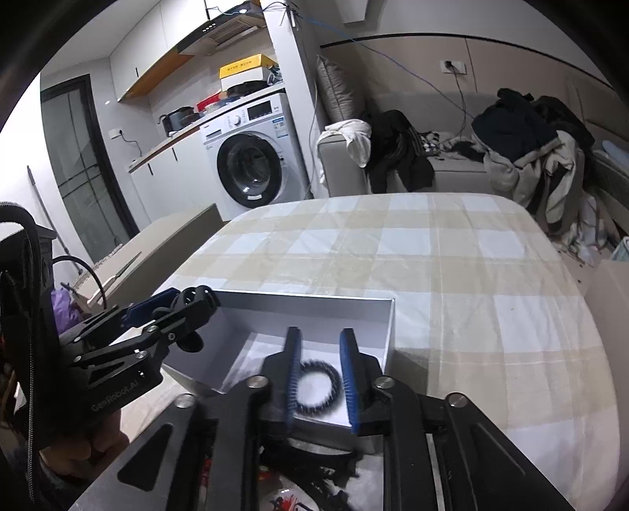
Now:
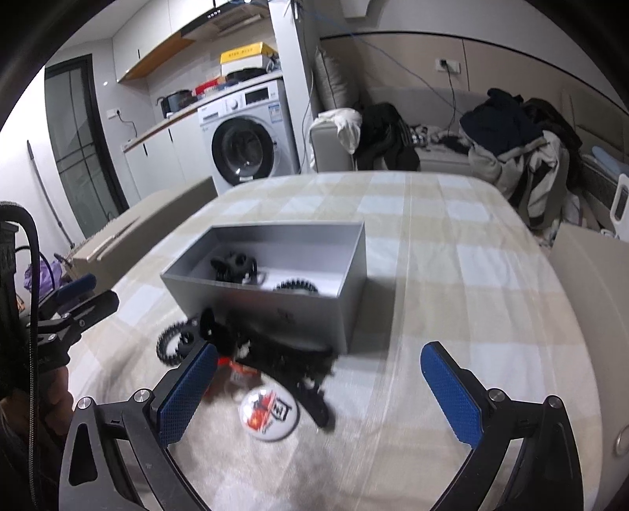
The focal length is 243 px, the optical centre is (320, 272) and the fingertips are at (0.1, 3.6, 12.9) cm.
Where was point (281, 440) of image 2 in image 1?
out of view
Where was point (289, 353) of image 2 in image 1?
[310, 460]
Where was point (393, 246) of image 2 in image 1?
[424, 304]
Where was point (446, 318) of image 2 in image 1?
[485, 402]
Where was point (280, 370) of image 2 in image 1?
[301, 474]
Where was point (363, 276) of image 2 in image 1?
[392, 349]
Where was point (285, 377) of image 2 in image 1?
[306, 481]
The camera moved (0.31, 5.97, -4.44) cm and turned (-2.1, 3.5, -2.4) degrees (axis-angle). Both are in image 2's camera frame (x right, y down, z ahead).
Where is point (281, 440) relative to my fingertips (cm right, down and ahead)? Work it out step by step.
Same point in image 1: out of view, so can't triangulate
Depth: about 13.4 cm
Right of the camera: about -2.7 cm
Down from the camera: about 11.4 cm
From the fingertips = (right, down, depth) - fingertips = (-2.7, 11.4, 13.4) - (0.1, 3.6, 12.9) = (-2.8, 7.8, 0.5) cm
Would closing now pinch that exact spot? no
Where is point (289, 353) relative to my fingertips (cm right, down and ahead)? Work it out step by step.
Same point in image 1: (310, 460)
Lens distortion: too large to triangulate
Depth: about 17.3 cm
Right of the camera: about -2.3 cm
Down from the camera: about 6.1 cm
From the fingertips = (right, down, depth) - fingertips = (-2.3, 6.1, 17.3) - (0.1, 3.6, 12.9) = (-2.4, 2.5, 4.4) cm
Would closing now pinch that exact spot? no
